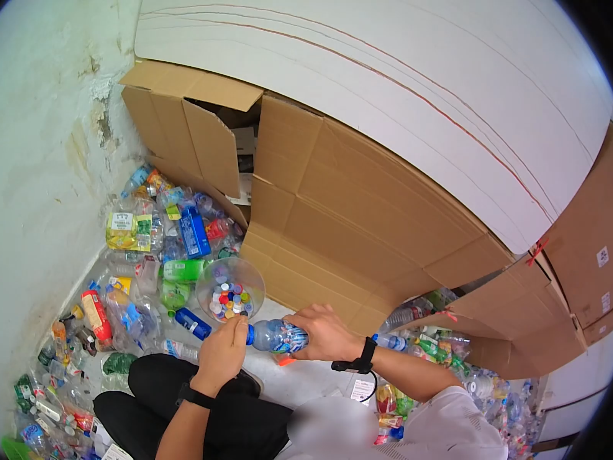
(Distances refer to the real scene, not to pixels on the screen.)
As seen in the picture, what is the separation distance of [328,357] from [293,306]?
0.567 meters

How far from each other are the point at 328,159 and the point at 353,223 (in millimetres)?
223

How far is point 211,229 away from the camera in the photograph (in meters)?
0.779

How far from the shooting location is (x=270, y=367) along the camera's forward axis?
2.575 ft

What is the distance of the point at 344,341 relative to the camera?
376 mm

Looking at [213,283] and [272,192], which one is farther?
[213,283]

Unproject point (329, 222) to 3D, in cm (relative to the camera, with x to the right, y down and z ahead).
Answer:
(7.0, -2.3, 69.7)

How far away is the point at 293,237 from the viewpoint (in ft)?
2.741

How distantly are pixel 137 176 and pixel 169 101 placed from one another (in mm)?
473

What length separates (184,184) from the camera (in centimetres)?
79.4

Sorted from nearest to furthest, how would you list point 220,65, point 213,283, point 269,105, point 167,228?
point 269,105, point 167,228, point 213,283, point 220,65

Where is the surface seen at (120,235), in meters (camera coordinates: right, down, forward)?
(-0.663, 0.017, 0.649)

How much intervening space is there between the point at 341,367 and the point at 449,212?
0.381 m

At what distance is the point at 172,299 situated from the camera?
28.20 inches

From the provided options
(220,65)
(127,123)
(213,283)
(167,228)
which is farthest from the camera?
(220,65)

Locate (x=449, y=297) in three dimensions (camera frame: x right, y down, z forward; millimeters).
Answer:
(799, 359, 1087)

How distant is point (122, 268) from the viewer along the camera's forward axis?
68.1cm

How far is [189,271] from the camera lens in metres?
0.707

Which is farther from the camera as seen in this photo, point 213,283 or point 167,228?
point 213,283

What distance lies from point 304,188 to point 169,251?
1.785ft

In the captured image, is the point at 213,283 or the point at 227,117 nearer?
the point at 227,117

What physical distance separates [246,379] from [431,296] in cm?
95.0

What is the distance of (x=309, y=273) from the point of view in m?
0.897
